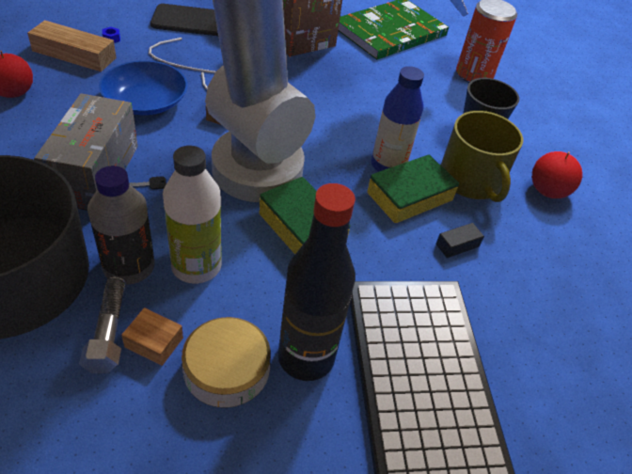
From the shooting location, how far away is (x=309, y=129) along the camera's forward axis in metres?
0.736

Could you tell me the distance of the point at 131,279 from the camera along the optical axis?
65.8cm

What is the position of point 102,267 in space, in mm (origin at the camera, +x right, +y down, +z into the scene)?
(-234, 33, 663)

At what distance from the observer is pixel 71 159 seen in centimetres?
67.9

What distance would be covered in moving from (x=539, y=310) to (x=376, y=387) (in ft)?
0.773

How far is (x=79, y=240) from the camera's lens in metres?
0.621

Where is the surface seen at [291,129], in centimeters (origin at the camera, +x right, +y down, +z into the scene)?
(-2.9, -12.7, 71.0)

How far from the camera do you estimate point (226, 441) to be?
1.828ft

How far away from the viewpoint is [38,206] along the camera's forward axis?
2.261ft

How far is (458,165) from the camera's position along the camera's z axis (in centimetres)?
79.2

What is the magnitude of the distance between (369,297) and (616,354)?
285mm

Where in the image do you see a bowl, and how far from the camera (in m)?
(145, 86), 0.897 m

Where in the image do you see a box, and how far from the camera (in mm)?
[90, 143], 700 mm

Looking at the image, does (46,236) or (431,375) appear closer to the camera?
(431,375)

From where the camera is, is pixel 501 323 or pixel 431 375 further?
pixel 501 323

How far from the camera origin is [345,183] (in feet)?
2.649

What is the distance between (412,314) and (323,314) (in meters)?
0.171

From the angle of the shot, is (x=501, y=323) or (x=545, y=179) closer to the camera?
(x=501, y=323)

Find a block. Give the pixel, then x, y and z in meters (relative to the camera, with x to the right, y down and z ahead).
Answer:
(72, 45), at (-0.359, -0.283, 0.898)

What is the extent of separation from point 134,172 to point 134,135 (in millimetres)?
52
